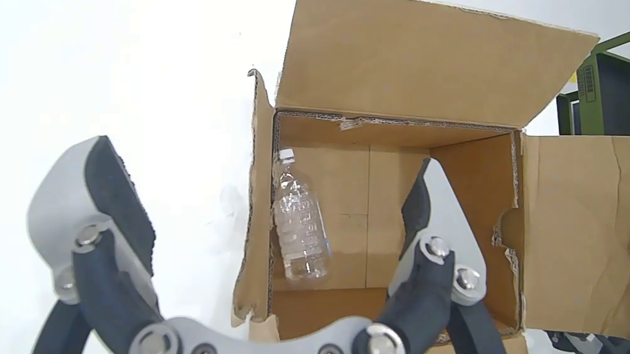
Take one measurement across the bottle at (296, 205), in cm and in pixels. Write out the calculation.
True span ~ 19.1 cm
Opposite edges: (285, 148), (311, 280)
Span in pixels = sqrt((311 - 285)**2 + (280 - 148)**2) = 135 px
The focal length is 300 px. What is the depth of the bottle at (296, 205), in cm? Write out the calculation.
Depth = focal length * true span / span in pixels = 300 * 19.1 / 135 = 42.4 cm
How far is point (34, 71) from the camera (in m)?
0.415
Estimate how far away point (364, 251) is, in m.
0.465
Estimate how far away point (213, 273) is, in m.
0.424
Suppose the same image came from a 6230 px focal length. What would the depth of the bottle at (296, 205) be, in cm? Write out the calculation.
Depth = focal length * true span / span in pixels = 6230 * 19.1 / 135 = 881.4 cm
